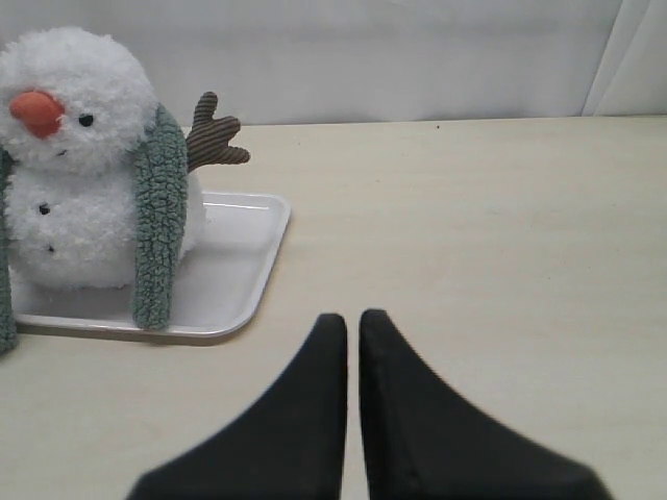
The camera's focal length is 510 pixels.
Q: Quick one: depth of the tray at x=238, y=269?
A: Approx. 0.432 metres
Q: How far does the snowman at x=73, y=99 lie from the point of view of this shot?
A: Approx. 0.325 metres
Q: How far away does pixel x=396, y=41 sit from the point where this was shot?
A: Approx. 0.642 metres
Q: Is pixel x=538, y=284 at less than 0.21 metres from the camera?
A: No
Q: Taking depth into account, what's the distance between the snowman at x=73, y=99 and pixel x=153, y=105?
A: Approx. 0.054 metres
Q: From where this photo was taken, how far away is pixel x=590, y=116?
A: Approx. 0.707 metres
